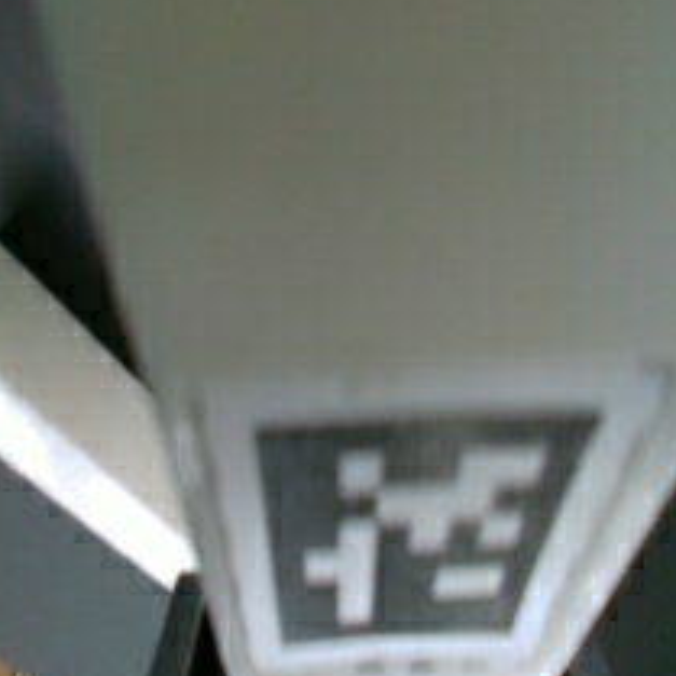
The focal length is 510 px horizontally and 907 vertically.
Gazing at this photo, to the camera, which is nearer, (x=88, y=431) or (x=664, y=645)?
(x=88, y=431)

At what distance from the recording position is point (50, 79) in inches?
6.15

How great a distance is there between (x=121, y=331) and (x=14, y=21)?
2.82 inches

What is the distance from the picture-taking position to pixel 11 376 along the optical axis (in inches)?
6.68

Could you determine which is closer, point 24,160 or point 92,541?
point 24,160

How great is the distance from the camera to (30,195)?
17.2 cm

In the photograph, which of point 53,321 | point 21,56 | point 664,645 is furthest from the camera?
point 664,645

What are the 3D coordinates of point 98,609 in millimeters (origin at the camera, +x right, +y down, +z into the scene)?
(-130, 83, 279)

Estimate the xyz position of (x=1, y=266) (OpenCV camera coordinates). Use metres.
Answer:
(-0.114, -0.014, 0.173)

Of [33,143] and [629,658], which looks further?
[629,658]

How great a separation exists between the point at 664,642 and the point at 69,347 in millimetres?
379

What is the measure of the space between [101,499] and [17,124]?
80mm

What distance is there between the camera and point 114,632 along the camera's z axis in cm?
29.0

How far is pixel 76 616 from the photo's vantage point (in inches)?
11.03

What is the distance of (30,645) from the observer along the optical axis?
290 millimetres

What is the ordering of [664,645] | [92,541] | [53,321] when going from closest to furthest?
[53,321] < [92,541] < [664,645]

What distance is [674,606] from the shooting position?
1.083ft

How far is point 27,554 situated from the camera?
0.25 meters

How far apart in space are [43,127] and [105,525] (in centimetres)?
8.7

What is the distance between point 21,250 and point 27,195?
0.55 inches

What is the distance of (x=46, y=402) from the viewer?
0.18 m

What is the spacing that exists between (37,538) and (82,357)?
9.4cm

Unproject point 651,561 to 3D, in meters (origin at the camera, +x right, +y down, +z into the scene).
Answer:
(0.186, 0.074, 0.304)
